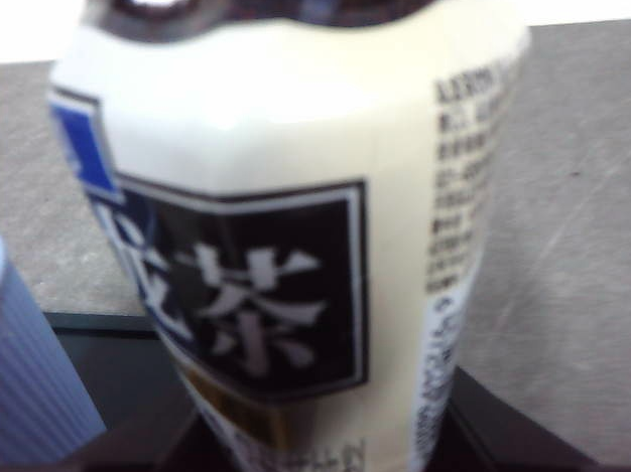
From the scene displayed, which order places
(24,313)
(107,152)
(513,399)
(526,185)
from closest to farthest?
(107,152) → (24,313) → (513,399) → (526,185)

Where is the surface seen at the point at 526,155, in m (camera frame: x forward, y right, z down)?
(0.346, 0.161, -0.062)

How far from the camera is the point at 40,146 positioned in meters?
0.457

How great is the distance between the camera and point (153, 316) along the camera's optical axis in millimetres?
63

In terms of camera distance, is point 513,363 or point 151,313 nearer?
point 151,313

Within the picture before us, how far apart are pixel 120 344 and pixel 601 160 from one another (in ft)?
1.130

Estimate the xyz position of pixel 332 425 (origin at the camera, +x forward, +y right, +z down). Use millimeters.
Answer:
(65, 2, 27)

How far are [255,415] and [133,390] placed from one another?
7.40 inches

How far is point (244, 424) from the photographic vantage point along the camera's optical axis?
0.222 feet

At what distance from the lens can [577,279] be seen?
24.9 cm

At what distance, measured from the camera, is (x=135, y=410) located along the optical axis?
21.8 centimetres

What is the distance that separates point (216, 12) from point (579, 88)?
0.464 meters

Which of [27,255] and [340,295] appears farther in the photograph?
[27,255]

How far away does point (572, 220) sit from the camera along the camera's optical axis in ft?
0.937

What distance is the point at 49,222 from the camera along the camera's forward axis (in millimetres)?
352

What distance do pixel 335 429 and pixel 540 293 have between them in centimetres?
21.6

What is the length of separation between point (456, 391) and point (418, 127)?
58mm

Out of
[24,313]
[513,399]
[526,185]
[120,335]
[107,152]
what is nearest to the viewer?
[107,152]

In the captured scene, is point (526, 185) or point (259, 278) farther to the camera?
point (526, 185)

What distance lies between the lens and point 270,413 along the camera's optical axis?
64 millimetres

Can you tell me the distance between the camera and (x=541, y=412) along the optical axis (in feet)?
0.648

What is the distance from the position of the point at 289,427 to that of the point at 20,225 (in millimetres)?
365

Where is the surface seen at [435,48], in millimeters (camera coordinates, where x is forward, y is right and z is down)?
(49, 13, -20)
